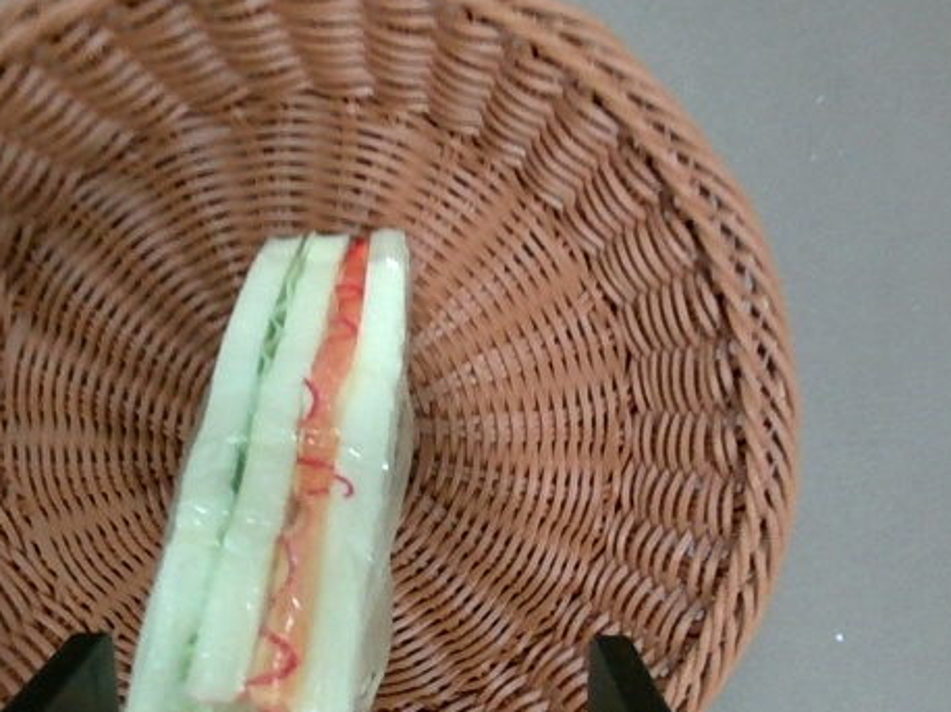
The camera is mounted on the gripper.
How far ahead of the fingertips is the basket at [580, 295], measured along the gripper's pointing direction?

Something like 11.5 cm.

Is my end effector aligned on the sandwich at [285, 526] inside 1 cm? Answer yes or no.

No

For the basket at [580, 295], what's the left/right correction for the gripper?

Probably 6.6 cm right.

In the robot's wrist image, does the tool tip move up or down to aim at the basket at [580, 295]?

Go up to aim at the basket at [580, 295].

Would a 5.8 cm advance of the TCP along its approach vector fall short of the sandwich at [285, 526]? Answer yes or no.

No

